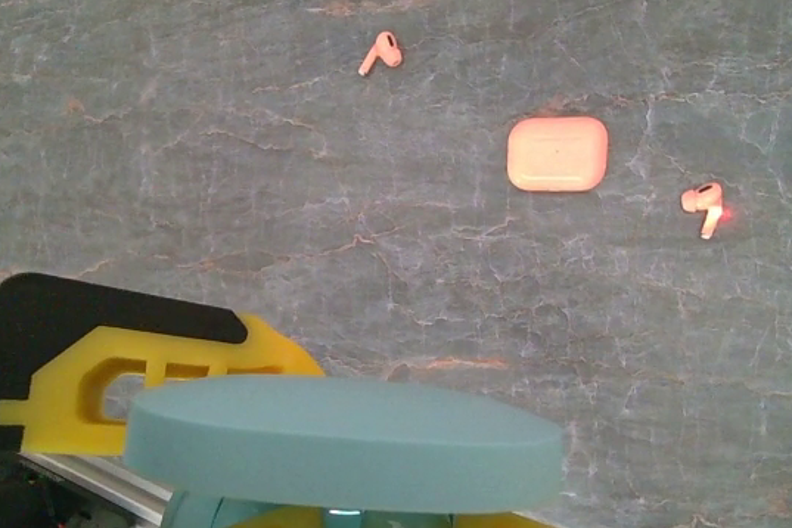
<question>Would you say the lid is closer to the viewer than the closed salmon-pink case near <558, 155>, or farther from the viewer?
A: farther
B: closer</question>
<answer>B</answer>
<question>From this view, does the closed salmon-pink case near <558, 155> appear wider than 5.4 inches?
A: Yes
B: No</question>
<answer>B</answer>
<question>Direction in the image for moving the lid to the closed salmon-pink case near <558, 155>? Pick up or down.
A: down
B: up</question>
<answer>B</answer>
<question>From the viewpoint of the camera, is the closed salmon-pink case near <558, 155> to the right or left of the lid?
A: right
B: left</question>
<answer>A</answer>
